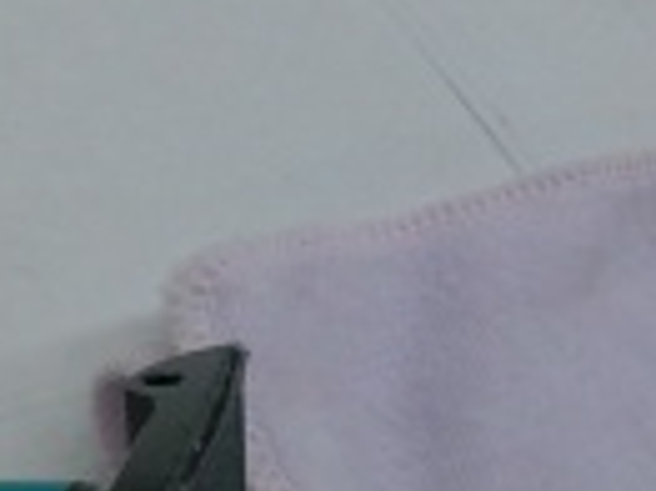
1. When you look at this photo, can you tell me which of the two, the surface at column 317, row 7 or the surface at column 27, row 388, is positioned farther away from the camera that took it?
the surface at column 317, row 7
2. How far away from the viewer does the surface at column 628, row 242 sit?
around 0.206 m
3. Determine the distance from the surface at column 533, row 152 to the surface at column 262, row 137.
around 0.056 m
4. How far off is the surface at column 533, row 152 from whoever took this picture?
around 0.223 m
